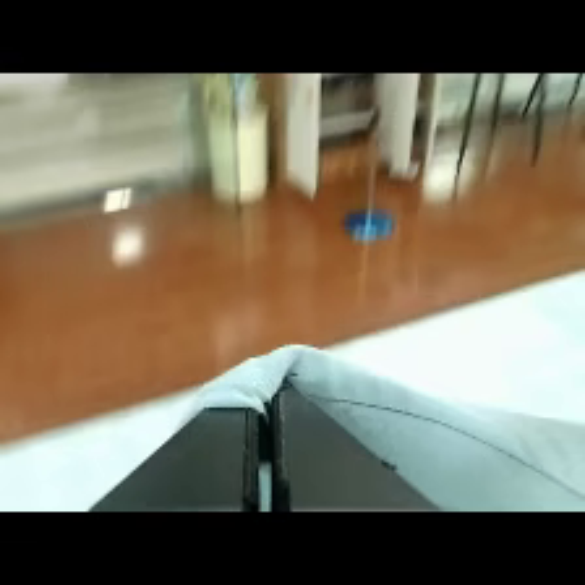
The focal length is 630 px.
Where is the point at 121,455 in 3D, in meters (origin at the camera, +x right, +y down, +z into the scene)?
(-0.213, 0.216, 0.882)

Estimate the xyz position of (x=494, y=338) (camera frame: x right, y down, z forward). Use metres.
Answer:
(0.380, 0.061, 1.073)

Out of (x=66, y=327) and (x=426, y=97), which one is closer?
(x=66, y=327)

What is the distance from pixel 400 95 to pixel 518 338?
130.0 cm

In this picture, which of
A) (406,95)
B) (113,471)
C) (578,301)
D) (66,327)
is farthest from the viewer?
(406,95)

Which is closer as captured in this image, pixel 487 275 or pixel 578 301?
pixel 578 301

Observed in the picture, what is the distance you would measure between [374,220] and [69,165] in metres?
0.986

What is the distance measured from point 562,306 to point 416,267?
602 mm

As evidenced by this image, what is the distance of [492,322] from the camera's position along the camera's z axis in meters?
1.109

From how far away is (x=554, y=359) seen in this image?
1.030 metres

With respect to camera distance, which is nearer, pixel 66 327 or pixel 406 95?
pixel 66 327

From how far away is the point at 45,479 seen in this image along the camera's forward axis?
856mm

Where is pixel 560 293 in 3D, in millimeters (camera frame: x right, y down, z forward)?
(536, -16, 1170)

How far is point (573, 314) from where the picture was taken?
1.122m

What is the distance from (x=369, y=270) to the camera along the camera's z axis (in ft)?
5.629

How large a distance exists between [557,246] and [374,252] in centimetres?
52.6

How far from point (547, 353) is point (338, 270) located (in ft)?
2.478

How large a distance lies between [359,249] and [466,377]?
851mm

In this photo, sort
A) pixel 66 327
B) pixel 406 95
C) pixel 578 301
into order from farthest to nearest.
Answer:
pixel 406 95
pixel 66 327
pixel 578 301

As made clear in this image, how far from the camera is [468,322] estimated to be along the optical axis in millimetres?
1110

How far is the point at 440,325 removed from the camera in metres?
1.103

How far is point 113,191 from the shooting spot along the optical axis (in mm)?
2121

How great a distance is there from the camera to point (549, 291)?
1178 millimetres
